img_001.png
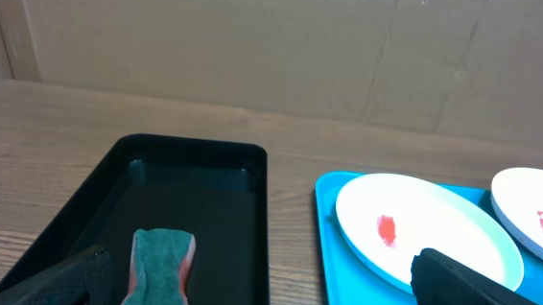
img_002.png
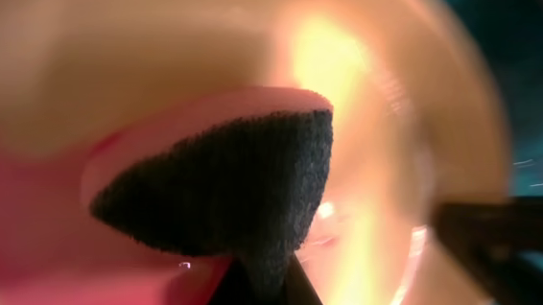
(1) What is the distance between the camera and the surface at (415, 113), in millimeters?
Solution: 103 millimetres
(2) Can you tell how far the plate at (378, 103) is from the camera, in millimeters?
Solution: 99 millimetres
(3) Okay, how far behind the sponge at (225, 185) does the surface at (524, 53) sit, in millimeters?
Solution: 39 millimetres
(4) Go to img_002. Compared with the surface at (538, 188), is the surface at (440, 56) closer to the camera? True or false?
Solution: True
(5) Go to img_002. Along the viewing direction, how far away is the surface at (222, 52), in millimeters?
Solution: 81 millimetres
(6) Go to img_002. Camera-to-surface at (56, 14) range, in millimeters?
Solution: 67 millimetres
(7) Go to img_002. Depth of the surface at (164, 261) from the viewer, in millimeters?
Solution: 92 millimetres
